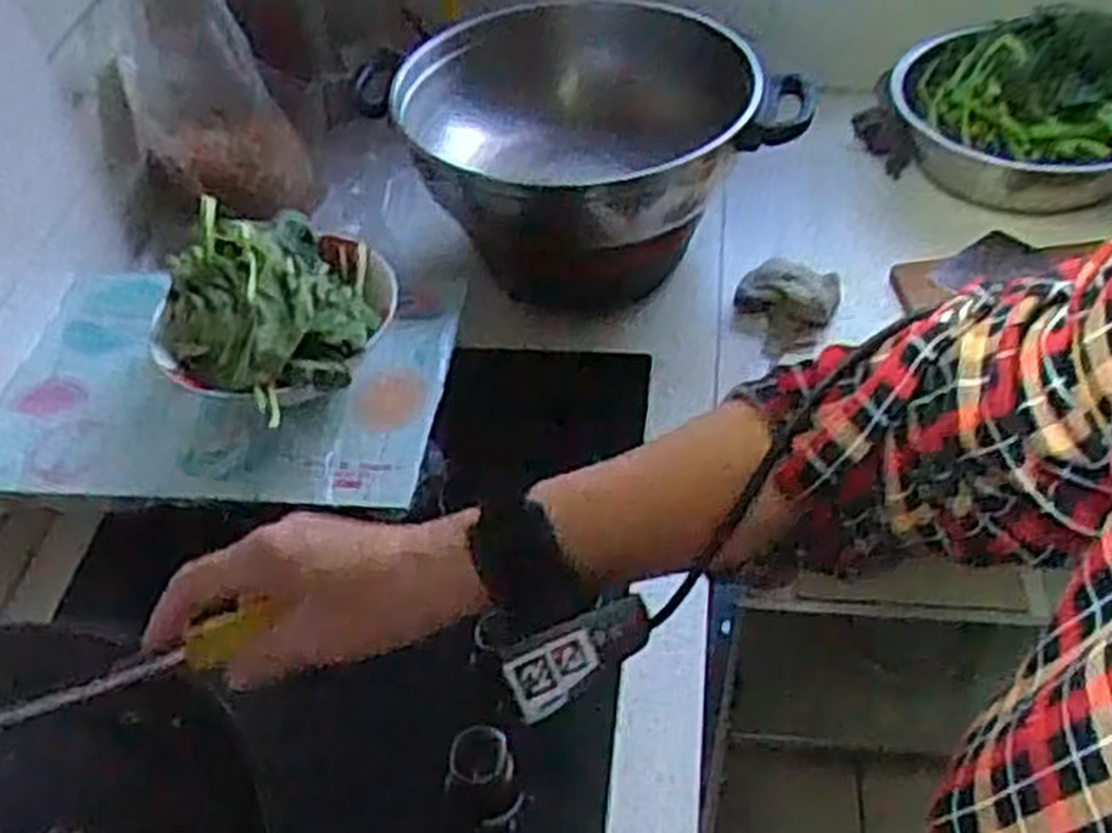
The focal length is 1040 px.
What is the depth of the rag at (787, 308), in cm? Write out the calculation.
Endpoints: (732, 304), (841, 304)
True size ≈ 10.0 cm
Size in the image = 841 - 732 = 109 px
Depth = focal length · true size / size in the image = 1040 · 10.0 / 109 = 95.4 cm
